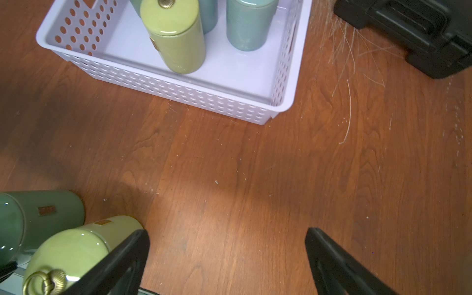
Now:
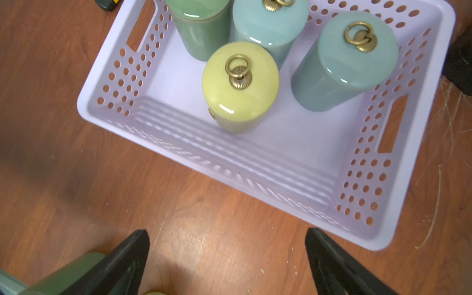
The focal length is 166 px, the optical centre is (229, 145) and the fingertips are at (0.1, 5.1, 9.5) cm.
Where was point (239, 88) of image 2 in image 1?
[167, 7]
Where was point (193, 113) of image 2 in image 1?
[147, 63]
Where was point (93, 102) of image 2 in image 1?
[50, 36]
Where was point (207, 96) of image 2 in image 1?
[146, 24]
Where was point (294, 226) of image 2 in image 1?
[240, 141]
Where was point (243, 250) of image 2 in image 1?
[198, 167]
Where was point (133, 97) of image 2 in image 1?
[91, 50]
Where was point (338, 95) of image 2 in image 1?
[259, 21]
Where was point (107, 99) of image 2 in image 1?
[65, 40]
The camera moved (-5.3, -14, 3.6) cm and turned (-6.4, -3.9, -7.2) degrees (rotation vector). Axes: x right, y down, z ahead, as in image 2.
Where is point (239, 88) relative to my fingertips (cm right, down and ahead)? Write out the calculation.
Same point in image 1: (167, 7)
Lens distortion: small, but non-square pixels can throw off triangulation
Depth by eye: about 15.7 cm
Right of the camera: about 1.0 cm
Down from the camera: about -5.0 cm
From the fingertips = (right, down, depth) - fingertips = (1.0, -5.0, 15.7) - (0.1, 5.1, 9.5) = (0.9, -10.1, 6.2) cm
Between the fingers? no
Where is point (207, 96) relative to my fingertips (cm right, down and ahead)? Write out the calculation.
Same point in image 1: (146, 24)
Lens distortion: small, but non-square pixels can throw off triangulation
Depth by eye: about 16.4 cm
Right of the camera: about -2.1 cm
Down from the camera: about -4.5 cm
From the fingertips = (right, down, depth) - fingertips = (-2.1, -4.5, 16.4) - (0.1, 5.1, 9.5) = (-2.2, -9.6, 6.9) cm
Between the fingers? no
